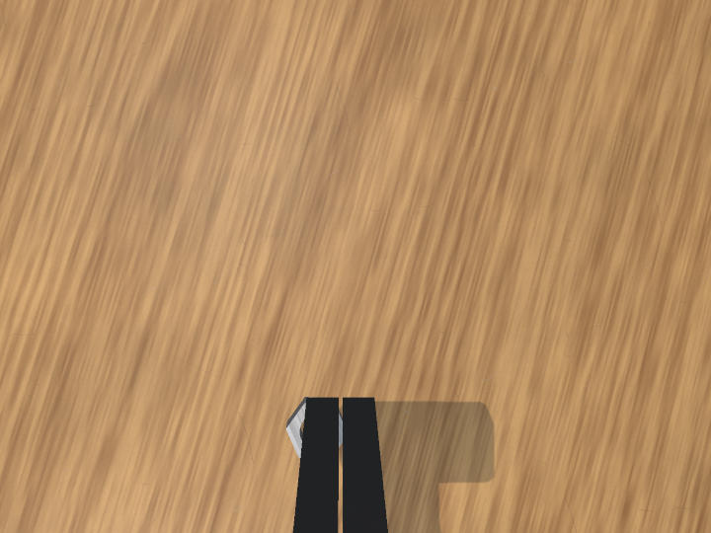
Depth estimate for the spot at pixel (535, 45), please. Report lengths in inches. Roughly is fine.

Maybe 11 in.

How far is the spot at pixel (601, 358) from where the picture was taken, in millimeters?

Roughly 270 mm from the viewpoint.

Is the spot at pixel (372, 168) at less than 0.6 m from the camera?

Yes

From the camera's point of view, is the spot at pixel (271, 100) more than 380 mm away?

No

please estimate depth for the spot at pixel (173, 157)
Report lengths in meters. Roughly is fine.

Depth: 0.25 m.

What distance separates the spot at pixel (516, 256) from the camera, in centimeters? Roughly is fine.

27 cm, roughly.

